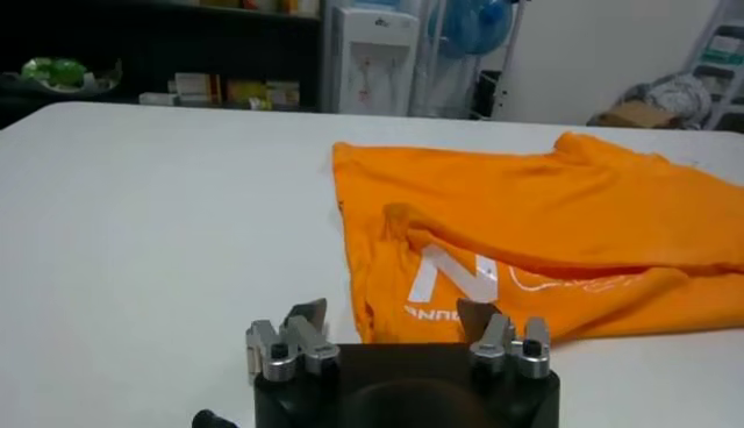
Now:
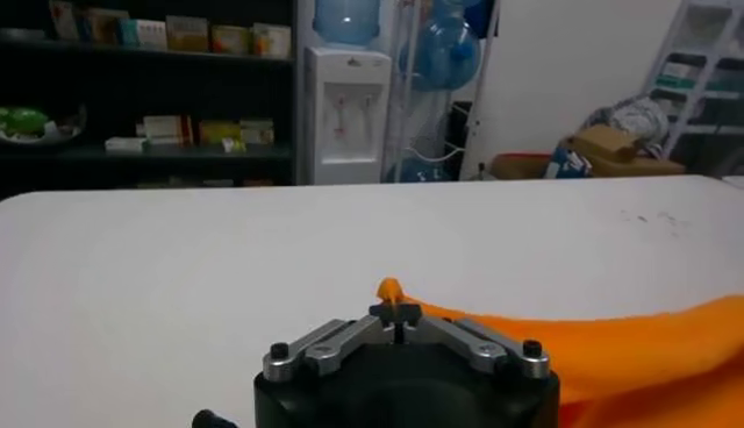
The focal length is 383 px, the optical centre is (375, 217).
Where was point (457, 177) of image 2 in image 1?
hidden
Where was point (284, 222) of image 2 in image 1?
[302, 138]
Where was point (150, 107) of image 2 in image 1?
[181, 67]
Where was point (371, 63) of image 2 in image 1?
[399, 24]
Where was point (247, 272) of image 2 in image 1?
[264, 170]
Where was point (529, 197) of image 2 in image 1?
[548, 137]
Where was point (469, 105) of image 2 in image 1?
[497, 74]
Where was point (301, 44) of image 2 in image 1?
[330, 4]
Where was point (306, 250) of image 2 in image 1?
[322, 159]
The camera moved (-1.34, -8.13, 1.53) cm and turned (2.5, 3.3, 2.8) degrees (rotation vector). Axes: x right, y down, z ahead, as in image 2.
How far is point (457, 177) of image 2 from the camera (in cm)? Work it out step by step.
In image 1: hidden, so can't triangulate
Depth: about 189.0 cm
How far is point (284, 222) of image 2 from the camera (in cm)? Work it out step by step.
In image 1: (302, 138)
Lens distortion: small
Without the rotation = (302, 138) rotated by (-2.5, -3.3, -2.8) degrees = (276, 159)
Shift in y = 159 - 222 = -63 px
Pixels from centre = 159 - 217 = -58 px
Depth = (focal length * move down - pixels from centre * move ahead) / shift = (383 * (-8.13) - (-58) * 1.53) / (-63) = (-3113.79 - (-88.74)) / (-63) = -3025.05 / (-63) = 48.0 cm
